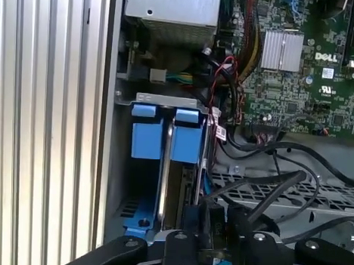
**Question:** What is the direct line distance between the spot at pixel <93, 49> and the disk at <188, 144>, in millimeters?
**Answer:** 214 millimeters

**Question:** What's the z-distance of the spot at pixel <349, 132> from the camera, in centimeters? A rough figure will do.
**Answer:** 36 centimeters

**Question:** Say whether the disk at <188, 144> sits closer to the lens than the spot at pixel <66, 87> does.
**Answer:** Yes

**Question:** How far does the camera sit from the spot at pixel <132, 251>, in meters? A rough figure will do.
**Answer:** 0.10 meters

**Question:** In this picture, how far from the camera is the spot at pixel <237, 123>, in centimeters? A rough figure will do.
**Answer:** 35 centimeters

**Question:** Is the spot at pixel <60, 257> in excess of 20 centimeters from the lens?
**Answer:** Yes

